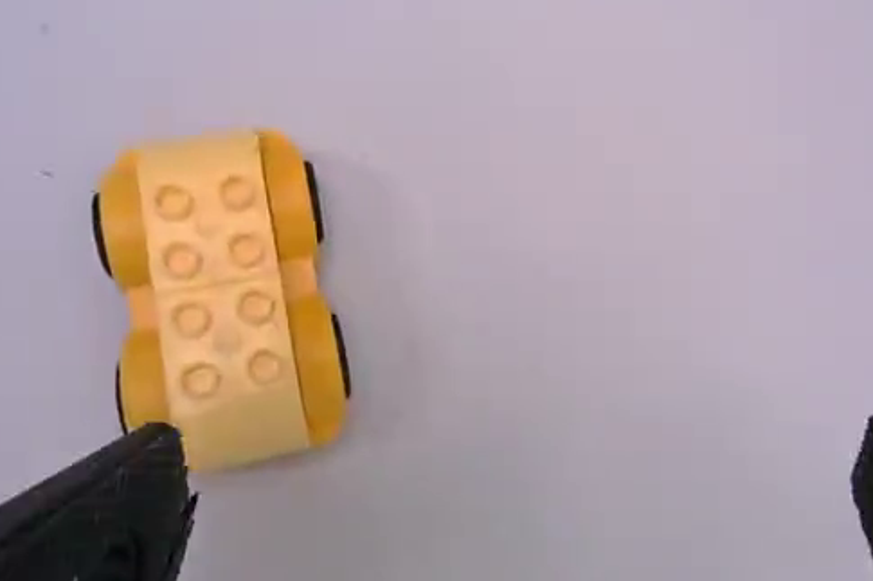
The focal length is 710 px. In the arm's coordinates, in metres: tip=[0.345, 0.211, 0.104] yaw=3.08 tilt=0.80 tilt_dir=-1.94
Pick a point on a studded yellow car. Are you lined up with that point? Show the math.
Studded yellow car: at (207, 223)
Where the gripper would land, going straight down: (396, 435)
Error right in the picture ≈ -0.057 m
Error up in the picture ≈ 0.055 m
Picture right, in the arm's axes = (cos(yaw), sin(yaw)) = (cos(3.08), sin(3.08)) = (-0.998, 0.062)
Picture up, in the arm's axes = (-sin(yaw), cos(yaw)) = (-0.062, -0.998)
Move = error right × picture right + error up × picture up = -0.057 × (-0.998, 0.062) + 0.055 × (-0.062, -0.998) = (0.053, -0.058) m
New position = tip + move = (0.345, 0.211) + (0.053, -0.058) = (0.398, 0.153) m
Length of the move = √(0.053² + (-0.058)²) = 0.079 m
Lined up (within 0.02 m)? 0.079 ≥ 0.02, so no
